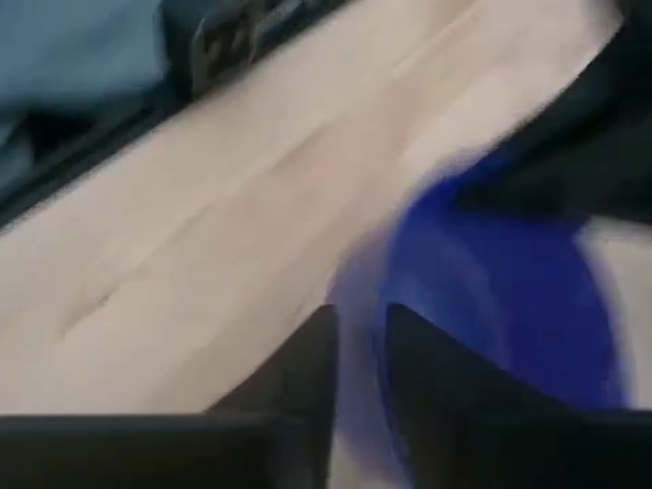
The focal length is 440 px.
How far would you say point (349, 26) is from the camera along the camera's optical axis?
30.3 cm

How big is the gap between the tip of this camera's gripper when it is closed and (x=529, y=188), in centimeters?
7.0

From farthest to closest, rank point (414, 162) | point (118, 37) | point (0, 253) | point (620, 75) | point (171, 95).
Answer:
point (118, 37) → point (414, 162) → point (171, 95) → point (0, 253) → point (620, 75)

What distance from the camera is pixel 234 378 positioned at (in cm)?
19.9

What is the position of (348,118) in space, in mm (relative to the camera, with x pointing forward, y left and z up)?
(272, -14, 77)

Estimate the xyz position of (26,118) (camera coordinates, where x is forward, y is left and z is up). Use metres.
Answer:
(0.453, 0.310, 0.130)

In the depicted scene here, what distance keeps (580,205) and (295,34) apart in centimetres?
21.8

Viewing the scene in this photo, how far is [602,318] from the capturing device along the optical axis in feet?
0.537

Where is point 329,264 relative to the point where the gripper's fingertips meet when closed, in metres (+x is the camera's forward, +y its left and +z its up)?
(0.122, 0.008, 0.009)

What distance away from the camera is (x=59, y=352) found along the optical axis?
186 millimetres

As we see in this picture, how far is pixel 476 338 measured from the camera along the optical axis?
17.4 cm

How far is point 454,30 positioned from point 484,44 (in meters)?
0.025

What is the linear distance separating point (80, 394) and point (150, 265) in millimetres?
62

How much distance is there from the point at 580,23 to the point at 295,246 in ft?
1.068

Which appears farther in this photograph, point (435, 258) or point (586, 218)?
point (435, 258)

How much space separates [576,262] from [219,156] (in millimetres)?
178

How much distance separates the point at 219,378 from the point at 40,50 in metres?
0.429

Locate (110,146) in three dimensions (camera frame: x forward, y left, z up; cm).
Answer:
(22.8, 11.1, 5.1)

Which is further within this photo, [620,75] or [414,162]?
[414,162]

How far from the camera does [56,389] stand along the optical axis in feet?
0.593

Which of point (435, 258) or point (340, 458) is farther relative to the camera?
point (340, 458)

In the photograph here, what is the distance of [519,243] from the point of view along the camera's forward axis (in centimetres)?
17.0

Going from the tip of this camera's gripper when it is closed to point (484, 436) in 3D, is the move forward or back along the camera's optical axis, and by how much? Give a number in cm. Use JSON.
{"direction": "back", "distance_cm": 5.2}

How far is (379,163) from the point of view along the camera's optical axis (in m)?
0.264

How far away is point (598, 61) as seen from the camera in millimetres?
134

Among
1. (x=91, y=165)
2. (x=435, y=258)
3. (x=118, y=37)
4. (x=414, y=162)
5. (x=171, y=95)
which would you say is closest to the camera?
(x=435, y=258)

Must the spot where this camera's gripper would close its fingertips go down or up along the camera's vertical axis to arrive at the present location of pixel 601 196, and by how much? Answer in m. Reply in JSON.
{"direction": "up", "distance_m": 0.034}
